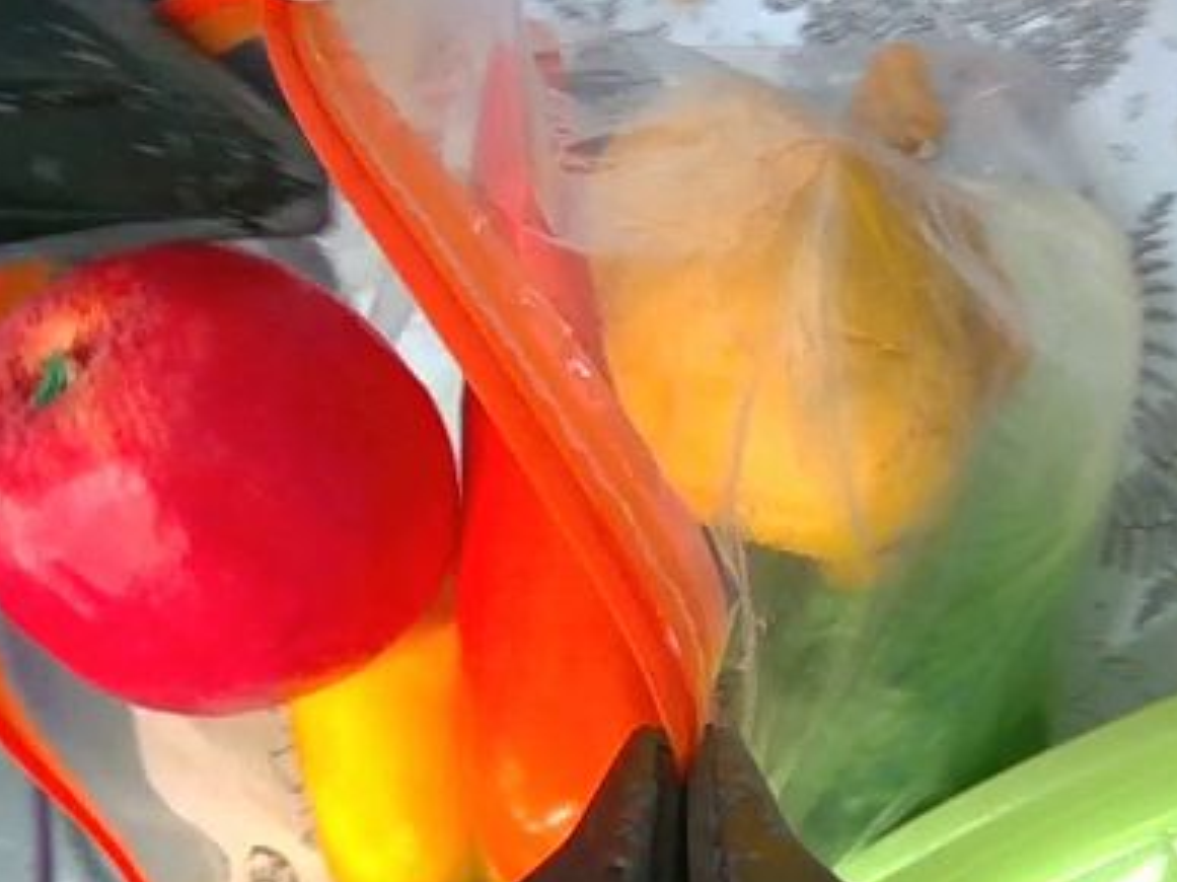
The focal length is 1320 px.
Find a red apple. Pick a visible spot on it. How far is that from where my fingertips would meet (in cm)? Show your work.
Where the fingertips would meet: pixel (686, 751), depth ≈ 14.9 cm
Red apple: pixel (193, 439), depth ≈ 18.0 cm
Ahead = object depth − fingertip depth = 18.0 − 14.9 = 3.1 cm
Right of the fingertips ≈ -6.8 cm
Down from the fingertips ≈ -3.9 cm
Straight-line distance = √(ahead² + right² + down²) = √(3.1² + (-6.8)² + (-3.9)²) = 8.4 cm
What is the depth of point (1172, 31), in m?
0.344
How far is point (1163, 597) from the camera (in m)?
0.344
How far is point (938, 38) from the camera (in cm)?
36.6
